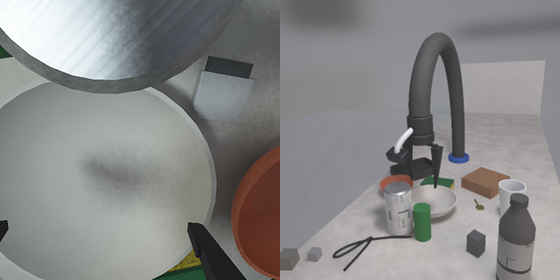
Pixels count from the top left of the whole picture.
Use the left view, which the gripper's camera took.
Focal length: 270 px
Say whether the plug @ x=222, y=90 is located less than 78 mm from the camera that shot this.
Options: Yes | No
No
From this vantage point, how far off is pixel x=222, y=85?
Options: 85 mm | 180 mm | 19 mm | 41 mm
180 mm
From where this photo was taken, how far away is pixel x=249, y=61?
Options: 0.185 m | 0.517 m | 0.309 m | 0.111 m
0.185 m
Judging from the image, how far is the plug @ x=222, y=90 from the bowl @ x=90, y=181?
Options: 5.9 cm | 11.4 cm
11.4 cm
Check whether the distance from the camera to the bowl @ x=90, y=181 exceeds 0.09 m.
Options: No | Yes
Yes
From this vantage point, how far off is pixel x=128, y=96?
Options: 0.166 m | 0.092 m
0.166 m
